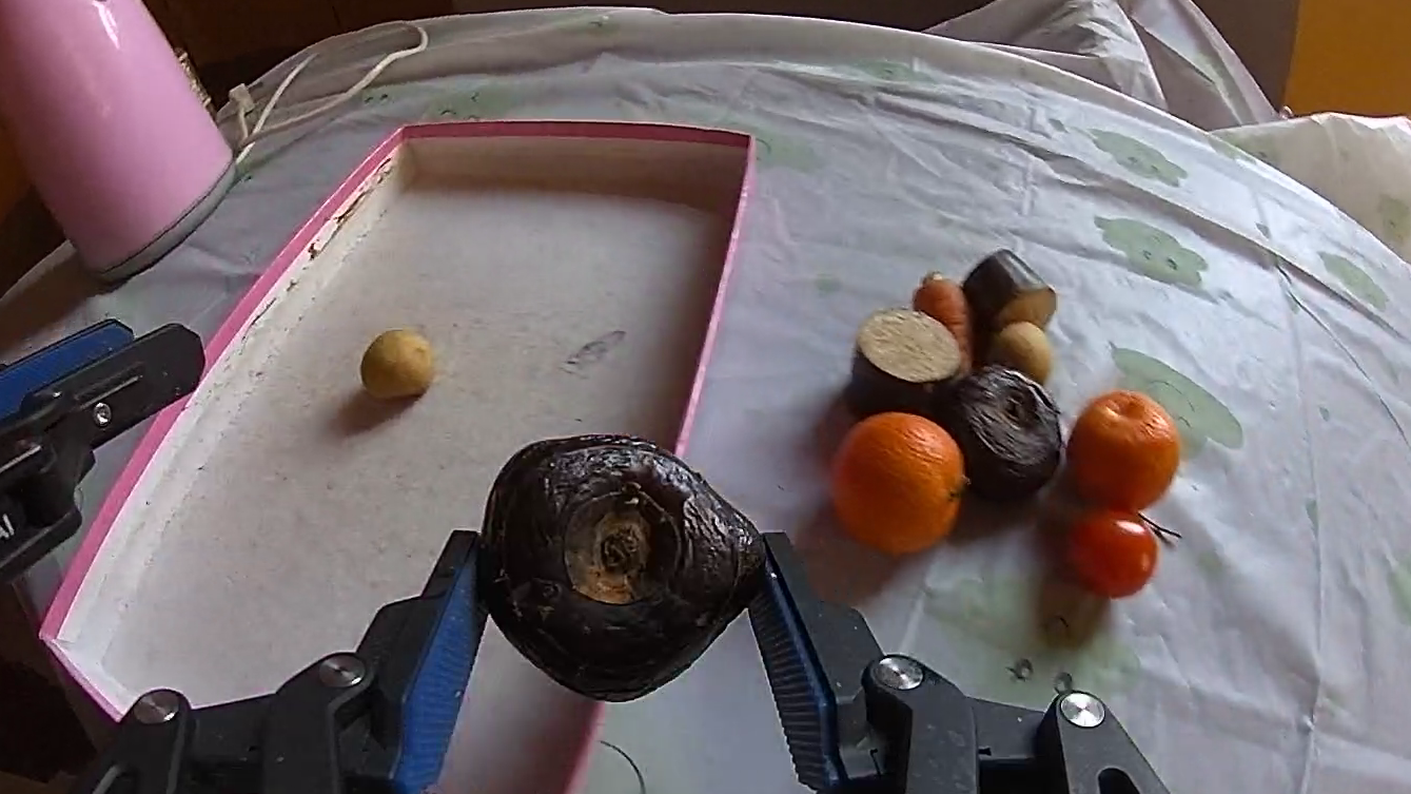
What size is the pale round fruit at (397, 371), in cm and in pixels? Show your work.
Real span ≈ 2.4 cm
Edges: (397, 329), (397, 399)
Span in the image = 399 − 329 = 70 px
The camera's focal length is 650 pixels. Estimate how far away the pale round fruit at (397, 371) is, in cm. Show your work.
Distance = focal length × real span ÷ span in the image = 650 × 2.4 ÷ 70 = 22.3 cm
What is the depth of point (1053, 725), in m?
0.060
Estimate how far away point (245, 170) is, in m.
0.417
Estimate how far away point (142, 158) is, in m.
0.324
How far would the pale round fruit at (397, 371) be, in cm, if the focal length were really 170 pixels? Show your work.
Distance = focal length × real span ÷ span in the image = 170 × 2.4 ÷ 70 = 5.8 cm
